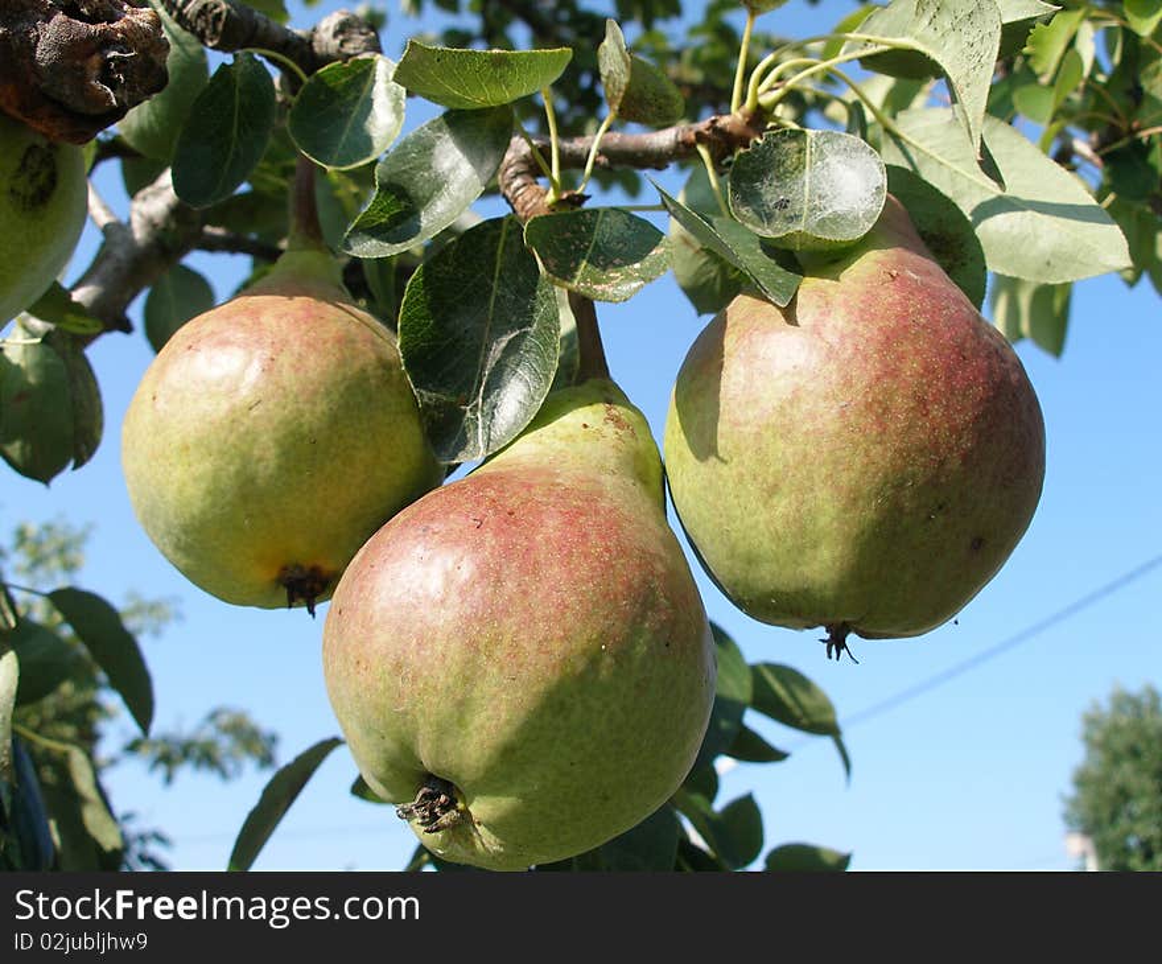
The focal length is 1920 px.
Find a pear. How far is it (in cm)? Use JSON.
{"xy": [526, 645], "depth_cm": 31.9}
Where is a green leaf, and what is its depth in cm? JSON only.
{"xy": [478, 340], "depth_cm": 37.4}
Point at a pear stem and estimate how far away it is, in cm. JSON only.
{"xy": [304, 210], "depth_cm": 44.7}
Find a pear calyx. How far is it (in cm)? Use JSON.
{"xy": [435, 807], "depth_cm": 33.6}
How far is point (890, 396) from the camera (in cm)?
33.7
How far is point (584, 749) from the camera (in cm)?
32.1
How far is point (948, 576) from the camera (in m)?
0.341
